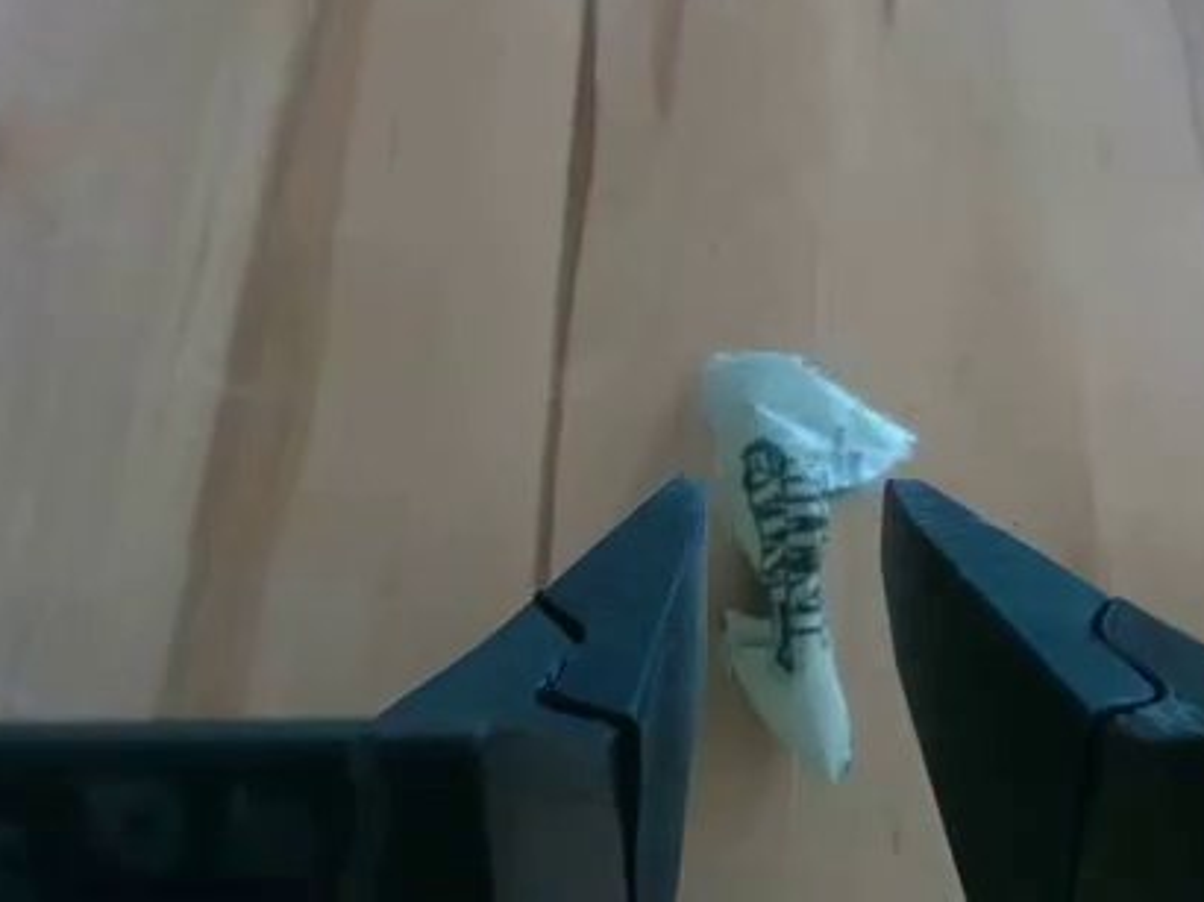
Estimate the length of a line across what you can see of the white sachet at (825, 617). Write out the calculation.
True size ≈ 5.7 cm
Opposite edges: (803, 360), (839, 772)
Apparent size = √((839 − 803)² + (772 − 360)²) = 414 px
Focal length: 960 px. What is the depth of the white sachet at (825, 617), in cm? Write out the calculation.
Depth = focal length × true size / apparent size = 960 × 5.7 / 414 = 13.2 cm
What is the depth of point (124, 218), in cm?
13.1
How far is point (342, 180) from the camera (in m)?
0.140
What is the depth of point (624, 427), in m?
0.138
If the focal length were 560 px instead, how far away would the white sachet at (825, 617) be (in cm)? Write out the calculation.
Depth = focal length × true size / apparent size = 560 × 5.7 / 414 = 7.7 cm
